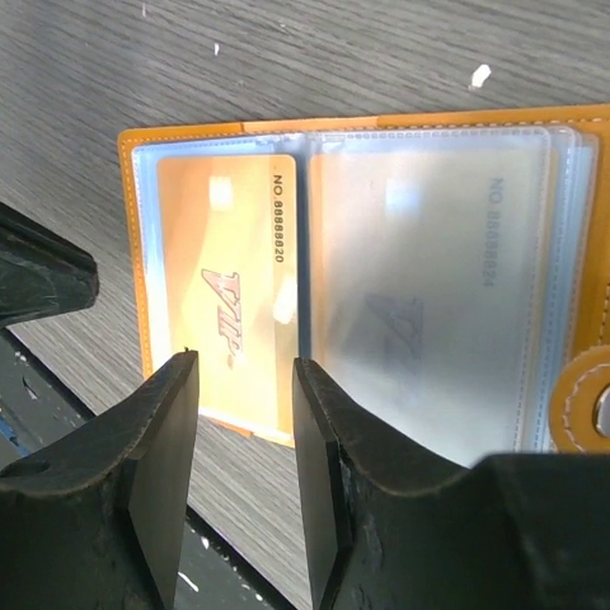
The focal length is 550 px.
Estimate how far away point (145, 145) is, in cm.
18.5
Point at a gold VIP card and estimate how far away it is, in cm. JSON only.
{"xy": [226, 196], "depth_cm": 16.5}
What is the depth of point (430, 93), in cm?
13.3
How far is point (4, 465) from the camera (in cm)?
33.1
